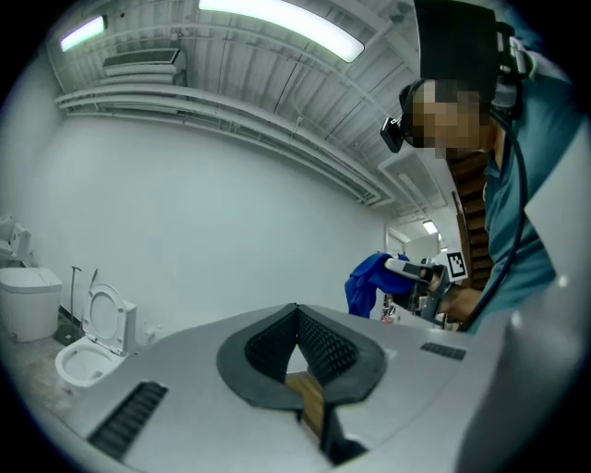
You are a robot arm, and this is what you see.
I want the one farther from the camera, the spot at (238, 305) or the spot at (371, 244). The more distant is the spot at (371, 244).
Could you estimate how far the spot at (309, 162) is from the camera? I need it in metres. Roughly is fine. About 1.5 metres.
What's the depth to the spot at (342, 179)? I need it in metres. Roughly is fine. Roughly 1.8 metres from the viewpoint.
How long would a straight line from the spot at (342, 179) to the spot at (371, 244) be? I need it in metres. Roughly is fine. Somewhere around 1.1 metres.
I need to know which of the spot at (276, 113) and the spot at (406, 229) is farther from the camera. The spot at (406, 229) sits farther back.
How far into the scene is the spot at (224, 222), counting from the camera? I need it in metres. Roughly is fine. Looks like 1.2 metres.
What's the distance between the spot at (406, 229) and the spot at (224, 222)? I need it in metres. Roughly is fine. That's roughly 3.3 metres.
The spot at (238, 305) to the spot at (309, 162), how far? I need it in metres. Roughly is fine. That's roughly 1.7 metres.
